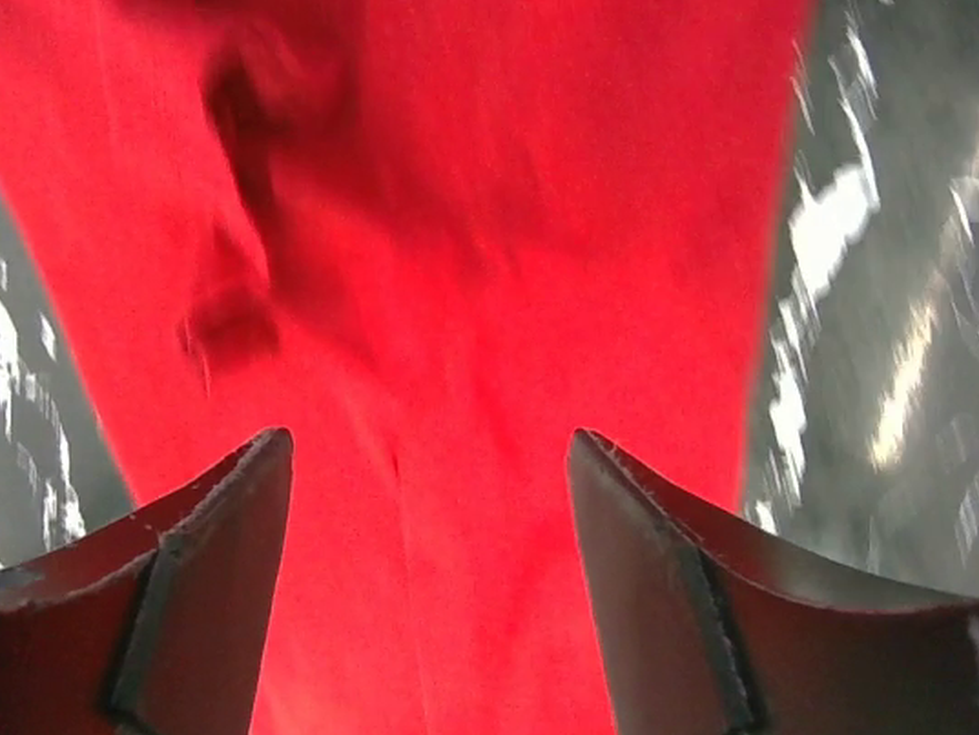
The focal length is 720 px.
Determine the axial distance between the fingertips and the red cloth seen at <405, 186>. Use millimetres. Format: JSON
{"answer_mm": 91}
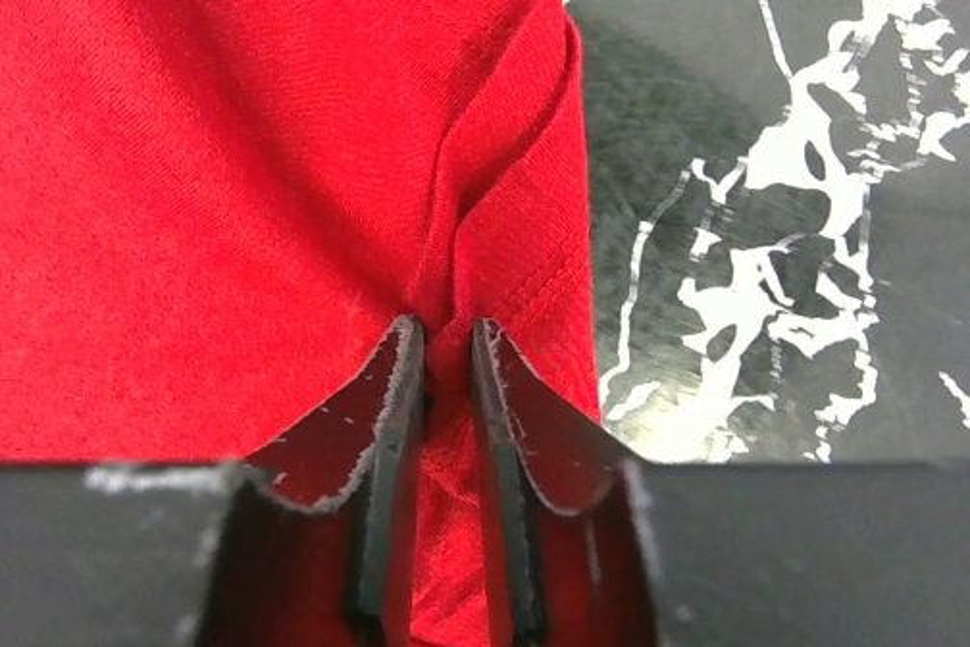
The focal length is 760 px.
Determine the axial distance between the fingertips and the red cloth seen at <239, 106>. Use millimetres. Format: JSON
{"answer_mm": 30}
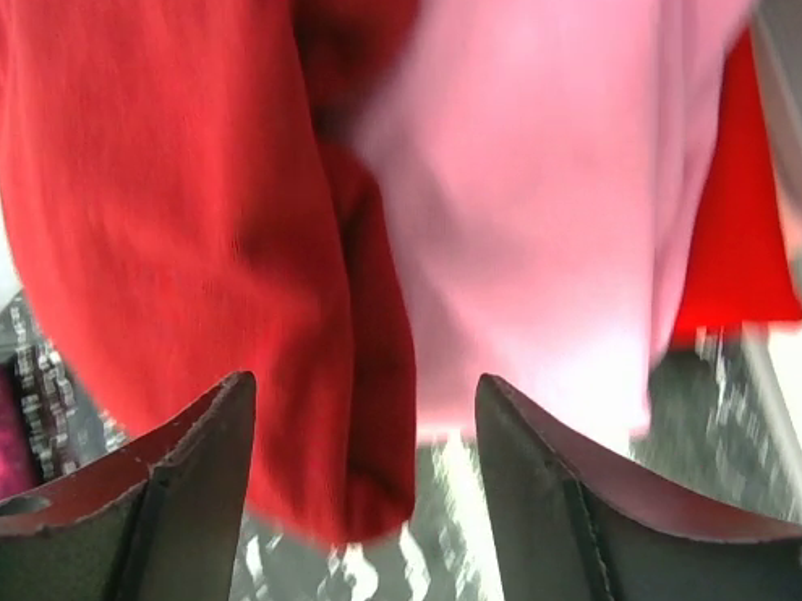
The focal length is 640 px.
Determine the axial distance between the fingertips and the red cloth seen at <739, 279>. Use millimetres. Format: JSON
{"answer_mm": 45}
